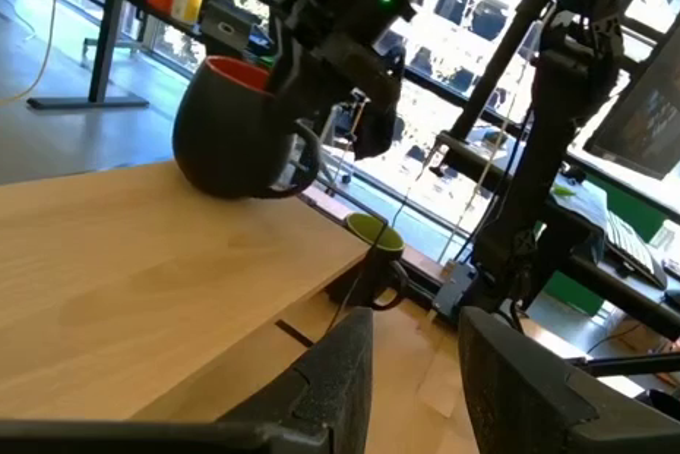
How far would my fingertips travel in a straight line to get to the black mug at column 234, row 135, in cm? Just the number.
32.5
